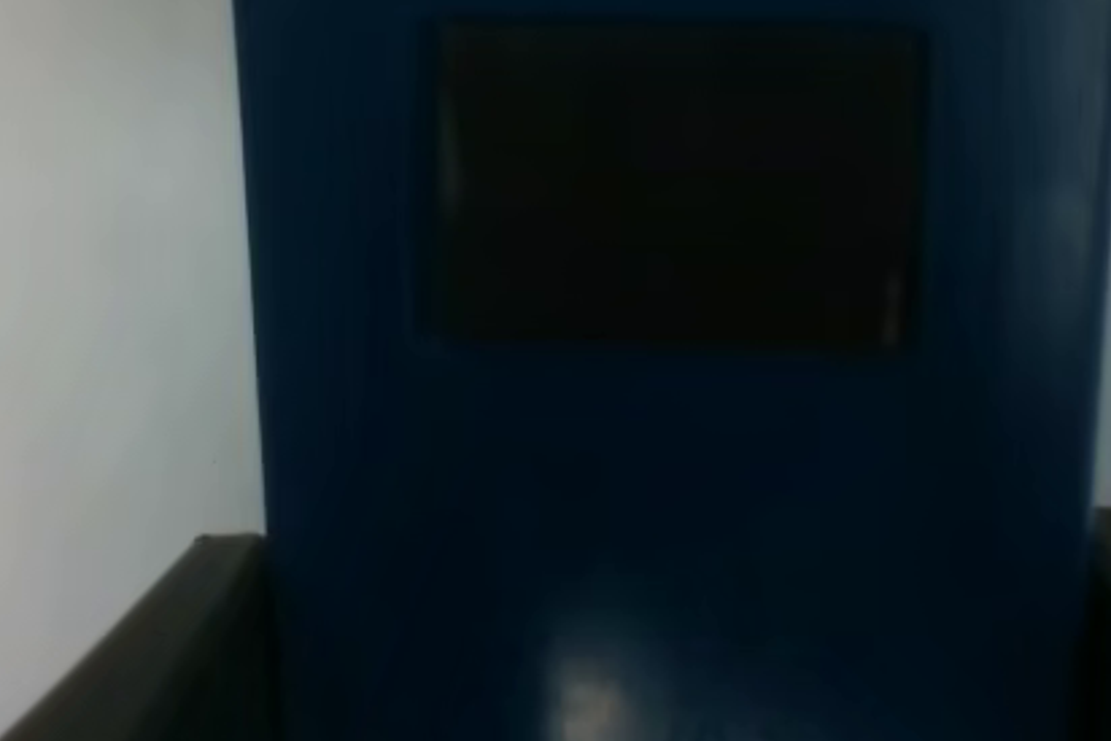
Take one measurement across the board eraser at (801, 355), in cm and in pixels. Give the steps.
Real size ≈ 5.0 cm
Edge pixels: (260, 355), (1098, 355)
Apparent size = 1098 - 260 = 838 px
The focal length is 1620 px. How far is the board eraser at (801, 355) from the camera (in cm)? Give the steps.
Depth = focal length × real size / apparent size = 1620 × 5.0 / 838 = 9.7 cm
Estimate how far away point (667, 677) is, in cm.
10.2
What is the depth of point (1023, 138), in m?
0.09
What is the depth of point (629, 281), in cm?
9.7
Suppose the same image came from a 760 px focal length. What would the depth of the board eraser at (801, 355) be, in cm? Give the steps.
Depth = focal length × real size / apparent size = 760 × 5.0 / 838 = 4.5 cm
